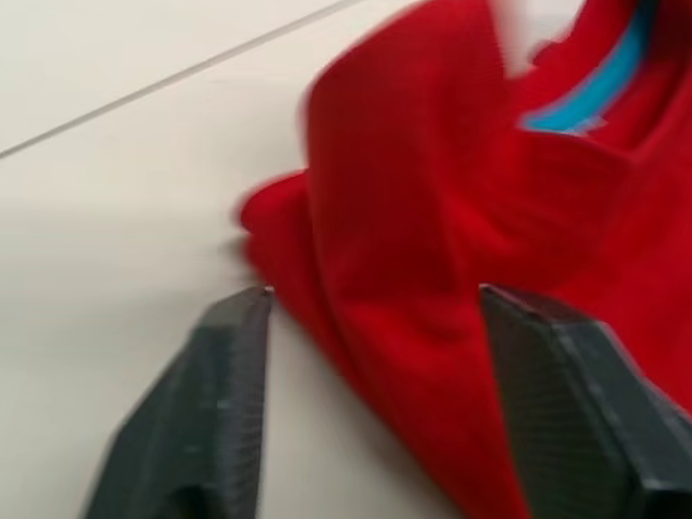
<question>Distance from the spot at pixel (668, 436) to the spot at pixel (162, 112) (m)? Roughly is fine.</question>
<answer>0.16 m</answer>
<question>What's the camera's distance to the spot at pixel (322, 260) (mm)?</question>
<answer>117 mm</answer>
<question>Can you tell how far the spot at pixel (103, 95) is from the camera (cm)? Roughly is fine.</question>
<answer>18 cm</answer>
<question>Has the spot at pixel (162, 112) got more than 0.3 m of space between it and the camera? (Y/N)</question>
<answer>N</answer>
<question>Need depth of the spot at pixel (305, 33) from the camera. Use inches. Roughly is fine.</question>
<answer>9 in</answer>
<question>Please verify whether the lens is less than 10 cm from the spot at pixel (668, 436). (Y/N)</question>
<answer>Y</answer>
